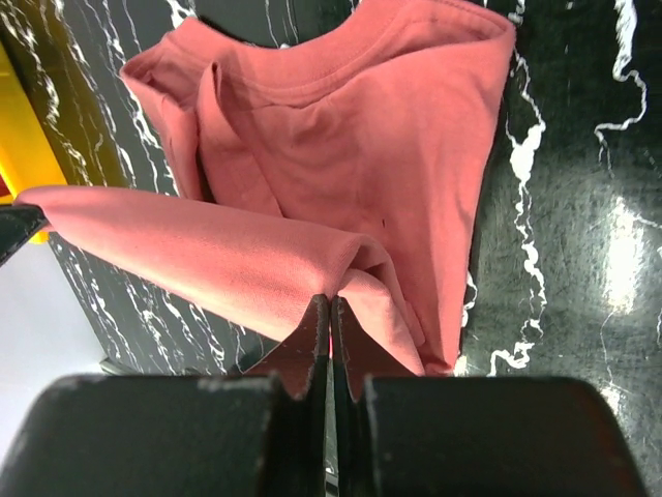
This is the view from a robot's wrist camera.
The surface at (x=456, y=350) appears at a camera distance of 10.3 inches.
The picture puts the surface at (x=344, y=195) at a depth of 10.1 inches.
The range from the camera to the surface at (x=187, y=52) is 10.9 inches.
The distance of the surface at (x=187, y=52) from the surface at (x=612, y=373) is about 13.0 inches.
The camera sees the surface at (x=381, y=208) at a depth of 9.6 inches.
